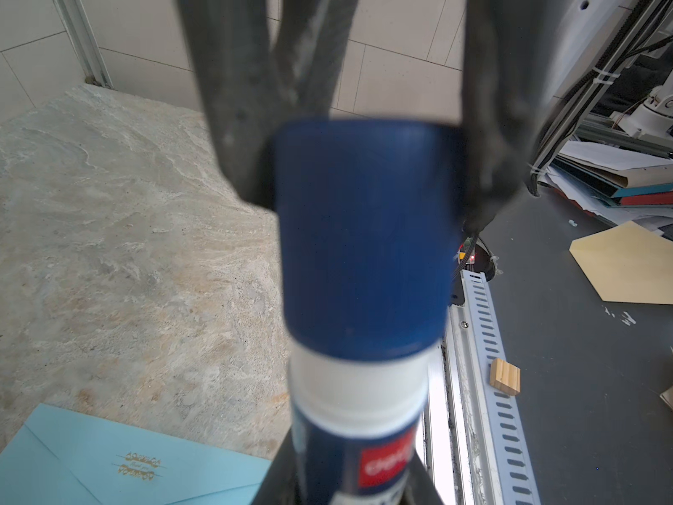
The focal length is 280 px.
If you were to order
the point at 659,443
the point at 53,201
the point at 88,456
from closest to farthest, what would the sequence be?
the point at 88,456 < the point at 659,443 < the point at 53,201

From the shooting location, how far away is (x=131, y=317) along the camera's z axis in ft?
1.070

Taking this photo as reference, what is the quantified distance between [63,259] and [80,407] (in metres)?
0.190

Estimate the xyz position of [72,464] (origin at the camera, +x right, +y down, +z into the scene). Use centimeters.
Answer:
(-22.7, 17.1, 23.6)

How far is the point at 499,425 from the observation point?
31.3cm

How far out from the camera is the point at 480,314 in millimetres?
412

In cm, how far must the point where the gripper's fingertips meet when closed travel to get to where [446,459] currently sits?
27.0

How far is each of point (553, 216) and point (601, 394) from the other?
37.4cm

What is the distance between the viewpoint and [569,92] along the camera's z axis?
0.558 meters

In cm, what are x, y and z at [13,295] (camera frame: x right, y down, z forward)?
(-36.6, 4.5, 32.2)

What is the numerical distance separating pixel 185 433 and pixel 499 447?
33.0 cm

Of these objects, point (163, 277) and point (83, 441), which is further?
point (163, 277)

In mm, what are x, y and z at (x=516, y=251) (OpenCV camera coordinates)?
(333, 0, 516)

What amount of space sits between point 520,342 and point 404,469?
0.423 m

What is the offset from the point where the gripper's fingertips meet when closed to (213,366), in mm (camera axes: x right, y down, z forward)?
(-136, 62, 215)

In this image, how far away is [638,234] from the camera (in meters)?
0.513

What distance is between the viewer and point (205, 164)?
1.732 ft

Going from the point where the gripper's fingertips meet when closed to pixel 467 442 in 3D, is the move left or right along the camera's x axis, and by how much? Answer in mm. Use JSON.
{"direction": "right", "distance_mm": 144}

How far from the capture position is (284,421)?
28.3 cm

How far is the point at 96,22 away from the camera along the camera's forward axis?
616 mm

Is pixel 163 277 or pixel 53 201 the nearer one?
pixel 163 277

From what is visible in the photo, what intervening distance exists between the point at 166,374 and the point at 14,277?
0.224 metres

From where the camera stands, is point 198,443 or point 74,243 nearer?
point 198,443

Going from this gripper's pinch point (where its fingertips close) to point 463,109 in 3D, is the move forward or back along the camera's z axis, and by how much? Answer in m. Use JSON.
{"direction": "back", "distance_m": 0.055}

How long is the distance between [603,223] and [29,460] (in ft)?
3.135

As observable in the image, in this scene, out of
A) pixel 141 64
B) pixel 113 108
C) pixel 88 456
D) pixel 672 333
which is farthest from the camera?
pixel 141 64

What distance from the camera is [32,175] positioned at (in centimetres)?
44.2
